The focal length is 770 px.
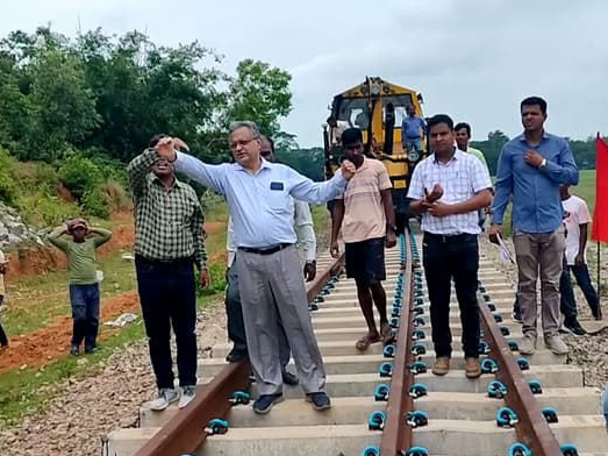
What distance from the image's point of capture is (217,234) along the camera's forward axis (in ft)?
75.8

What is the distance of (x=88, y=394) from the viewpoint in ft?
21.0

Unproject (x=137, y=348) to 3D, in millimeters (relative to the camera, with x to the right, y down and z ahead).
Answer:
(-1694, 1237, 7986)

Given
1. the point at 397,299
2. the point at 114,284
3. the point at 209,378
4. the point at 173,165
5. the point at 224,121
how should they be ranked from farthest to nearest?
1. the point at 224,121
2. the point at 114,284
3. the point at 397,299
4. the point at 209,378
5. the point at 173,165

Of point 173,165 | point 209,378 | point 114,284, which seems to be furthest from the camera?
point 114,284

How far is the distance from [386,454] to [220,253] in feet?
46.8

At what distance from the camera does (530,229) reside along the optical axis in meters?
5.76

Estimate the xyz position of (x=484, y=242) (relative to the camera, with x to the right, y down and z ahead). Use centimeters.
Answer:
(369, 30, 1543)

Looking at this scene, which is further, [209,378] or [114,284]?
[114,284]

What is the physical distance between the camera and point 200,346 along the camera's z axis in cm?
747

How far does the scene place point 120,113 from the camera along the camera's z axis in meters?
32.6

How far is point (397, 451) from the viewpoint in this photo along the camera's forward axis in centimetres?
362

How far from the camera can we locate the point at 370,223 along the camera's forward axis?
6005 millimetres

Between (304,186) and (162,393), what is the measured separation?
1568 millimetres

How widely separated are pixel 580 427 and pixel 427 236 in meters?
1.79

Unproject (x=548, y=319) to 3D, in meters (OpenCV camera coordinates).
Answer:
(1.88, 0.70, 5.75)

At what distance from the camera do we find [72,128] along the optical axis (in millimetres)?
28381

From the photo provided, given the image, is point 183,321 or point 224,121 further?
point 224,121

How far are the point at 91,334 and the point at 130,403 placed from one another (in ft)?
9.10

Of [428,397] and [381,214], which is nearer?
[428,397]

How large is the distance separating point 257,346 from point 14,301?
30.4 feet

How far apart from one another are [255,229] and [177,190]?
764mm

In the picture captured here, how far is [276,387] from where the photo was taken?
468cm
